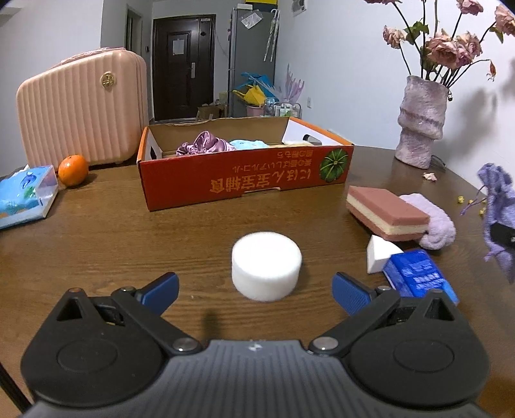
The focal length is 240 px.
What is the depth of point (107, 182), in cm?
36.5
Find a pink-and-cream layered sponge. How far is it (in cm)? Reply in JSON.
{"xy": [388, 212], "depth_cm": 23.5}
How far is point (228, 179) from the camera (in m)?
0.312
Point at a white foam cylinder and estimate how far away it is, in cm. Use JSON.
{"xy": [266, 265], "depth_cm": 18.5}
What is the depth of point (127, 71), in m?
0.331
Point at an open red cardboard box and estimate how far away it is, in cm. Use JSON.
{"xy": [244, 180], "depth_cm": 32.3}
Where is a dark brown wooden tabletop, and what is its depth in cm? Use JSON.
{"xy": [106, 231], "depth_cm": 25.6}
